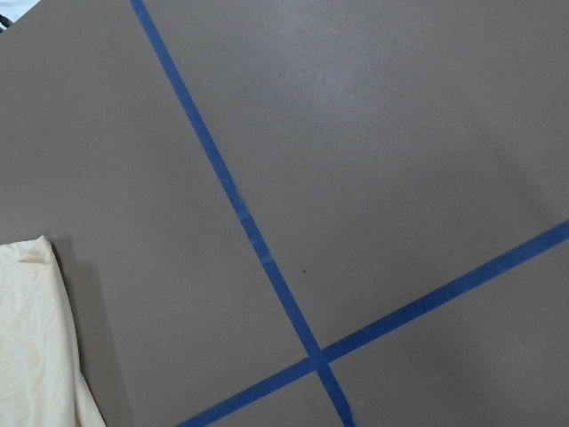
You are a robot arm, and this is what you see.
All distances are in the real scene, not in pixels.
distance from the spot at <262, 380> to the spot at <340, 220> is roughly 127 millimetres
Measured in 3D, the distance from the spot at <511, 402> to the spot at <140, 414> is 263 millimetres.
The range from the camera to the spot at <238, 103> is 320 millimetres.
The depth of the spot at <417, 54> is 285 millimetres.
